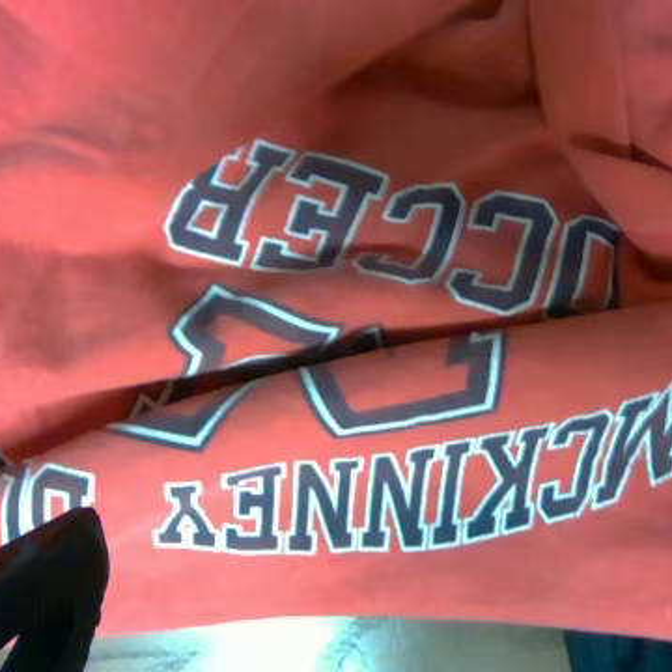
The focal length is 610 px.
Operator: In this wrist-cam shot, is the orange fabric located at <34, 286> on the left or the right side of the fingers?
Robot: Left.
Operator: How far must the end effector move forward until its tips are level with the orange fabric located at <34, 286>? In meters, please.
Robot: Approx. 0.145 meters.
